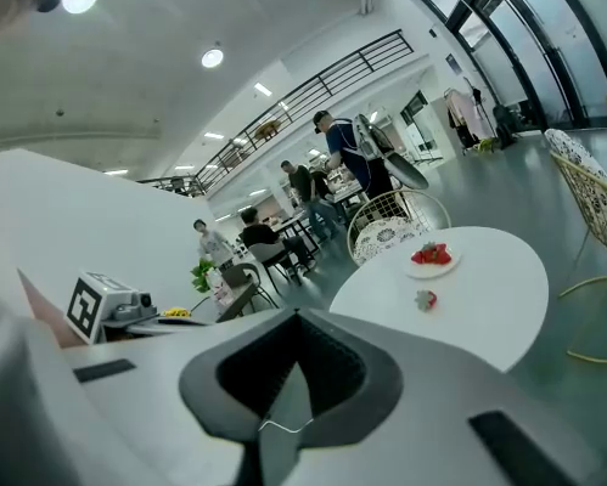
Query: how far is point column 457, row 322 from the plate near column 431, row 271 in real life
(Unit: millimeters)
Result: My estimate is 153 millimeters.
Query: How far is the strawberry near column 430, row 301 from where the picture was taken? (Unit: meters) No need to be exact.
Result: Maybe 0.30 meters.
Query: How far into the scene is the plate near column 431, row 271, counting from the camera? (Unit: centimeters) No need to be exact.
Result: I'd estimate 37 centimeters.
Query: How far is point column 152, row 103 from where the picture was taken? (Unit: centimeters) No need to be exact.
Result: Around 309 centimeters.
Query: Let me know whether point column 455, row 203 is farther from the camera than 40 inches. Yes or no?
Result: yes
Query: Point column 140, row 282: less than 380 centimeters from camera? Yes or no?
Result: yes
